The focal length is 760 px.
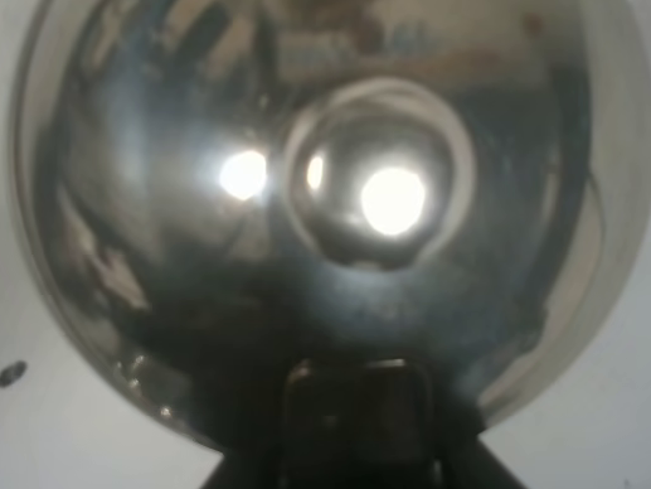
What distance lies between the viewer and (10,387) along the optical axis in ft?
0.821

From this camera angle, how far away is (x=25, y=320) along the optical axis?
235 millimetres

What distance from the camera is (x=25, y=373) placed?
0.250 metres

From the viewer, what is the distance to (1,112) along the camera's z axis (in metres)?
0.186

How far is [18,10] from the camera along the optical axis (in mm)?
173

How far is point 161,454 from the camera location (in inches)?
13.16
